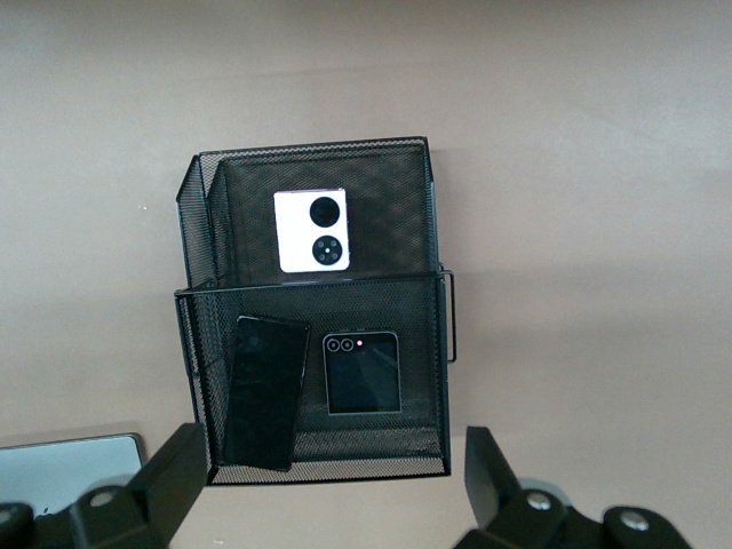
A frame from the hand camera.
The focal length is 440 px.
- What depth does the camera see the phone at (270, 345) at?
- The depth is 43.1 cm.
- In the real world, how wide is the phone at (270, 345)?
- Maybe 6.9 cm.
